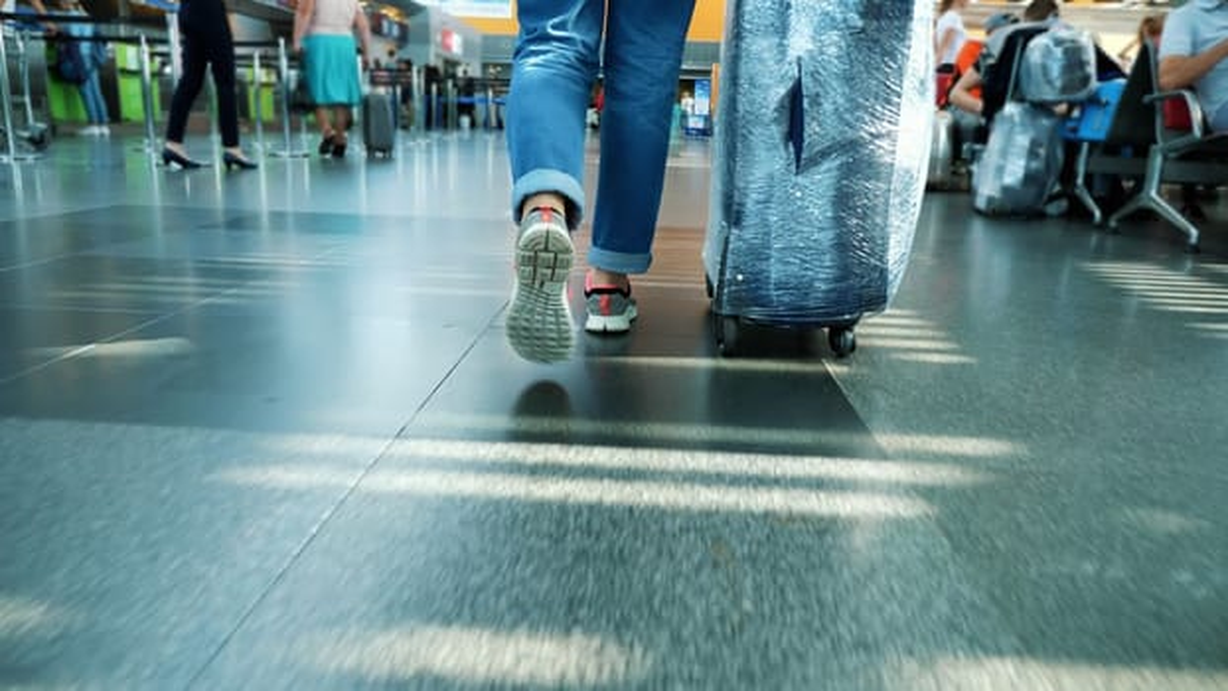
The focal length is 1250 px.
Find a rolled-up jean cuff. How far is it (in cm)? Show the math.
Location: (549, 184)
Edges: (512, 186), (583, 200)
Size in the image = √((583 − 512)² + (200 − 186)²) = 72 px
Physical size ≈ 13.1 cm
Distance = focal length × physical size / size in the image = 1250 × 13.1 / 72 = 227.4 cm
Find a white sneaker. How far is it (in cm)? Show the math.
Location: (541, 289)
Edges: (541, 362), (543, 210)
Size in the image = √((543 − 541)² + (362 − 210)²) = 152 px
Physical size ≈ 26.8 cm
Distance = focal length × physical size / size in the image = 1250 × 26.8 / 152 = 220.4 cm
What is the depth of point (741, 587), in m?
1.611
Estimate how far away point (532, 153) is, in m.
2.298
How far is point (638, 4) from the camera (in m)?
2.468
